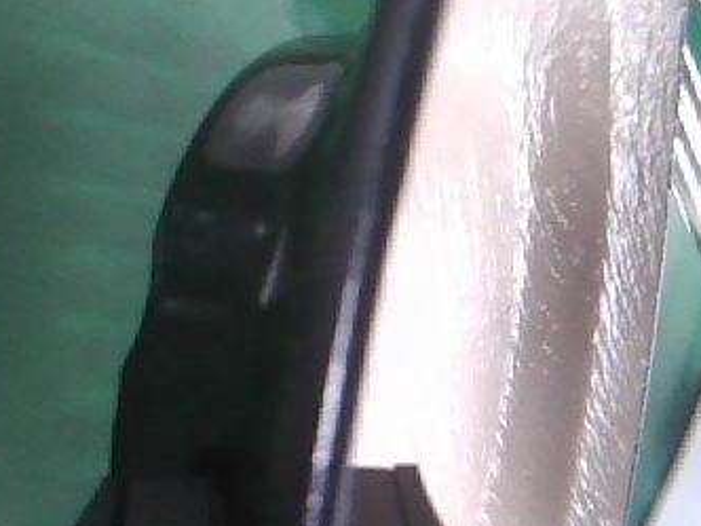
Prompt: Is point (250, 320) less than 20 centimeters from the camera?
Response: yes

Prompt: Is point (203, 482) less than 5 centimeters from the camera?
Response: no

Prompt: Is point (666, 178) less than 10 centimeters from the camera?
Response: no

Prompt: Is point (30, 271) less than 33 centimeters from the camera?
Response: yes

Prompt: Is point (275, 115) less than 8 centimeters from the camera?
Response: no

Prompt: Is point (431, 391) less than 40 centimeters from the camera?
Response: yes

